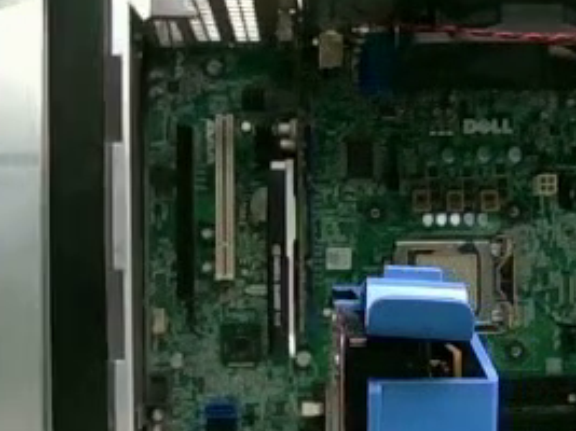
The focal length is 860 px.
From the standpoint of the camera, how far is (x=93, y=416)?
11.57 inches

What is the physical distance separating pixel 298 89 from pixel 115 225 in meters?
0.181

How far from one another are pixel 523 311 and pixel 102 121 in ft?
0.828

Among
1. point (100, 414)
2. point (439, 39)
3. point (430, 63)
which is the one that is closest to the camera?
point (100, 414)

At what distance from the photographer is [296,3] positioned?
0.363m

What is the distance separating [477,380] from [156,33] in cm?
32.9

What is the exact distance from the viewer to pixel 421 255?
44.3 cm

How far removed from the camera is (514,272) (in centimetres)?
44.6

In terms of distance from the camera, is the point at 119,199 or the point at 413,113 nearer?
the point at 119,199

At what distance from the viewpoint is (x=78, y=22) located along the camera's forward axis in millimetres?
303

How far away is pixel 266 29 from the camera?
1.380 ft

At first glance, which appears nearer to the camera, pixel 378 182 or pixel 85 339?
pixel 85 339

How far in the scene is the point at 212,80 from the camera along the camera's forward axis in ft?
1.498

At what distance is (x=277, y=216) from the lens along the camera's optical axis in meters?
0.384

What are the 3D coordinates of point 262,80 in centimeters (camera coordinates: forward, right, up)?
(45.6, -1.3, 7.1)

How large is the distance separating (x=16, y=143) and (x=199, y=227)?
11.3 centimetres

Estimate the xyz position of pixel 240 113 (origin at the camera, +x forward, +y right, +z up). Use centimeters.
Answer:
(45.4, -2.4, 5.3)

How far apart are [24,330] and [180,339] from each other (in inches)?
3.46

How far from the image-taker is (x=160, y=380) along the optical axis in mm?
440

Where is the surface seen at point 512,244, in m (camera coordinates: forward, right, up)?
(0.445, 0.119, -0.015)

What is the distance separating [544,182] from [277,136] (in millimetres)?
143

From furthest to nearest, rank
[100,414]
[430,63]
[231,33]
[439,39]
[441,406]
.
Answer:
[231,33]
[430,63]
[439,39]
[100,414]
[441,406]
